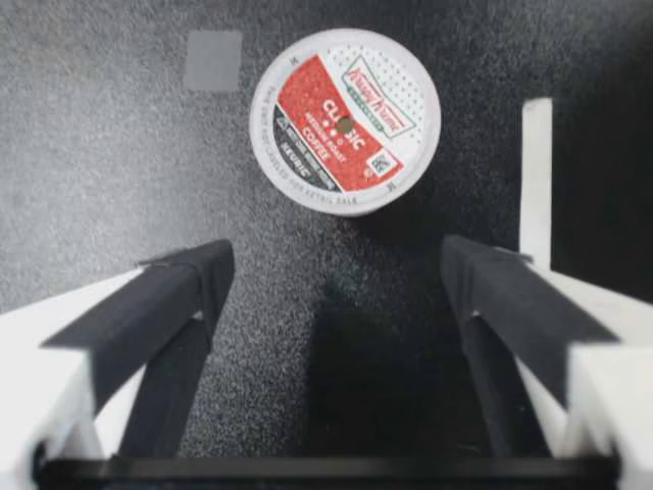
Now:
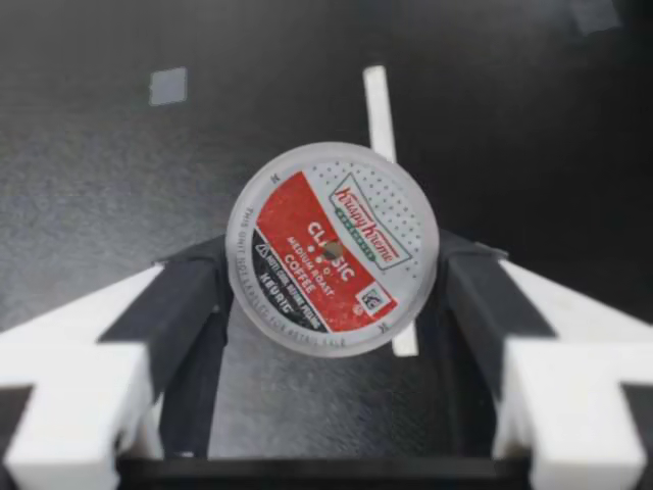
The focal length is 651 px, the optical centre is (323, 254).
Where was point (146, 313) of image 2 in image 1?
on the gripper
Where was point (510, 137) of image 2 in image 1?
out of view
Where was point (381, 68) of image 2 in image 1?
[552, 106]
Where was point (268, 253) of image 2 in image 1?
moved
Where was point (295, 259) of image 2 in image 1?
moved
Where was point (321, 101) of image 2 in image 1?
[453, 144]
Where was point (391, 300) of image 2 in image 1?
moved
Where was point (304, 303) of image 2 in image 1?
moved
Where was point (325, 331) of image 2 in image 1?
moved
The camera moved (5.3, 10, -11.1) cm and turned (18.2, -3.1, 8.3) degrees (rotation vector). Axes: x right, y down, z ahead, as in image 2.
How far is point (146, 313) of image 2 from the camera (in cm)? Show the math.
Same point in image 1: it moves with the camera, so can't triangulate
Depth by eye ~ 8.1 cm
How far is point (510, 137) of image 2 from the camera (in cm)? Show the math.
Same point in image 1: out of view, so can't triangulate
Depth by eye ~ 29.2 cm
